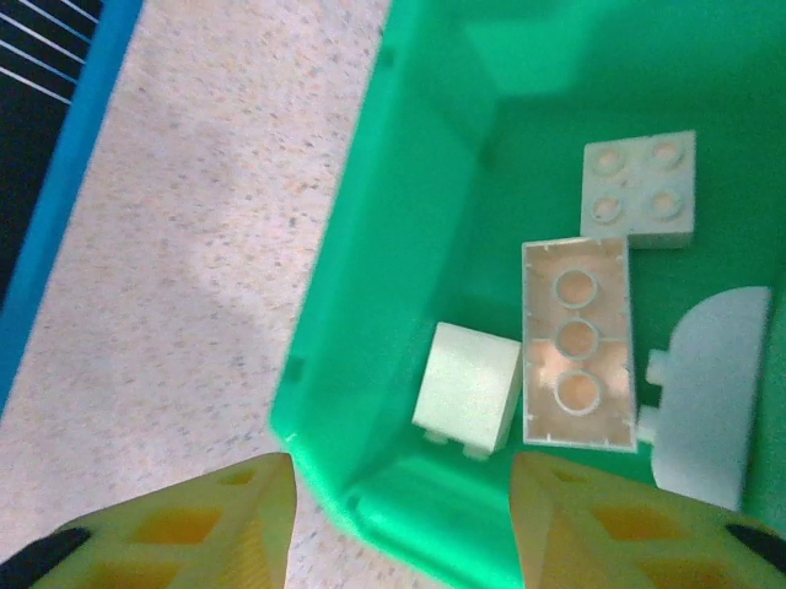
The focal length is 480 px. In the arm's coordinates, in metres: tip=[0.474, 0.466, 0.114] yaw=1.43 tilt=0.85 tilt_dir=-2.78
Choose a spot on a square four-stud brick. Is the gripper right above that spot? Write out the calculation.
Square four-stud brick: at (639, 188)
Spot straight below the gripper: (522, 453)
Gap right in the picture: about 0.048 m
Gap up in the picture: about 0.082 m
Picture right, in the arm's axes = (cos(yaw), sin(yaw)) = (cos(1.43), sin(1.43)) = (0.140, 0.990)
Picture up, in the arm's axes = (-sin(yaw), cos(yaw)) = (-0.990, 0.140)
Move = gap right * picture right + gap up * picture up = 0.048 * (0.140, 0.990) + 0.082 * (-0.990, 0.140) = (-0.074, 0.059) m
New position = tip + move = (0.474, 0.466) + (-0.074, 0.059) = (0.400, 0.525) m
Length of the move = sqrt((-0.074)^2 + 0.059^2) = 0.095 m
Lined up (within 0.02 m)? 0.095 >= 0.02, so no
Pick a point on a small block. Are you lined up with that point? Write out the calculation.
Small block: at (464, 383)
Spot straight below the gripper: (522, 453)
Gap right in the picture: about -0.014 m
Gap up in the picture: about 0.024 m
Picture right, in the arm's axes = (cos(yaw), sin(yaw)) = (cos(1.43), sin(1.43)) = (0.140, 0.990)
Picture up, in the arm's axes = (-sin(yaw), cos(yaw)) = (-0.990, 0.140)
Move = gap right * picture right + gap up * picture up = -0.014 * (0.140, 0.990) + 0.024 * (-0.990, 0.140) = (-0.026, -0.011) m
New position = tip + move = (0.474, 0.466) + (-0.026, -0.011) = (0.448, 0.455) m
Length of the move = sqrt((-0.026)^2 + (-0.011)^2) = 0.028 m
Lined up (within 0.02 m)? 0.028 >= 0.02, so no
